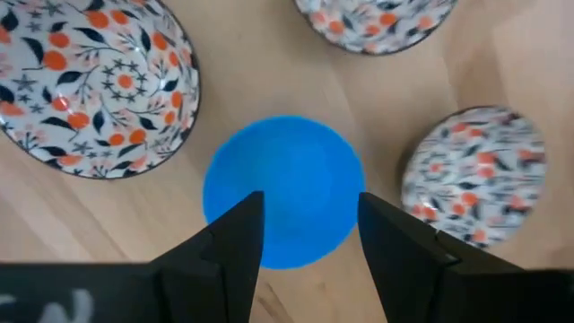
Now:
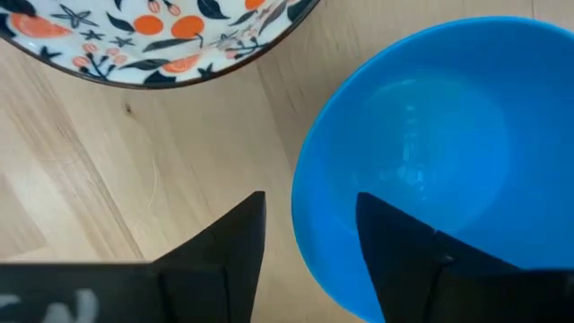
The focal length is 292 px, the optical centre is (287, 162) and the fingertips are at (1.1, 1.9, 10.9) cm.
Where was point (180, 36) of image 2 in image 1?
[135, 142]
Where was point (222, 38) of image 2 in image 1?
[156, 142]
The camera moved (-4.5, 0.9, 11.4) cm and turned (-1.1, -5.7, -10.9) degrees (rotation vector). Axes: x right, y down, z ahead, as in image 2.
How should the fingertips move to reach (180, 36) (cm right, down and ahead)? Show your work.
Same point in image 1: (135, 142)
Lens distortion: small
With the camera's turn undone = (135, 142) rotated by (1.1, 5.7, 10.9) degrees = (176, 113)
Disparity in y = 113 − 36 = 77 px
Pixels from centre = 113 − 162 = -49 px
Depth = (focal length × move down − pixels from centre × move ahead) / disparity = (292 × 0.9 − (-49) × 11.4) / 77 = (262.8 − (-558.6)) / 77 = 821.4 / 77 = 10.7 cm
Right of the camera = (x − centre x) × depth / focal length = (180 − 287) × 10.7 / 292 = -3.9 cm
Down from the camera = (y − centre y) × depth / focal length = (36 − 162) × 10.7 / 292 = -4.6 cm
From the fingertips = (right, down, depth) − fingertips = (-3.9, -4.6, 10.7) − (1.1, 1.9, 10.9) = (-5.0, -6.5, -0.2) cm
If I closed now, would that point be between the fingertips? no
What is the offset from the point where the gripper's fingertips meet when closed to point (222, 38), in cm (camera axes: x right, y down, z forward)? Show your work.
Same point in image 1: (156, 142)
Lens distortion: small
With the camera's turn undone = (156, 142) rotated by (1.1, 5.7, 10.9) degrees = (195, 116)
Disparity in y = 116 − 38 = 78 px
Pixels from centre = 116 − 162 = -46 px
Depth = (focal length × move down − pixels from centre × move ahead) / disparity = (292 × 0.9 − (-46) × 11.4) / 78 = (262.8 − (-524.4)) / 78 = 787.2 / 78 = 10.1 cm
Right of the camera = (x − centre x) × depth / focal length = (222 − 287) × 10.1 / 292 = -2.2 cm
Down from the camera = (y − centre y) × depth / focal length = (38 − 162) × 10.1 / 292 = -4.3 cm
From the fingertips = (right, down, depth) − fingertips = (-2.2, -4.3, 10.1) − (1.1, 1.9, 10.9) = (-3.3, -6.2, -0.8) cm
If I closed now, would that point be between the fingertips? no
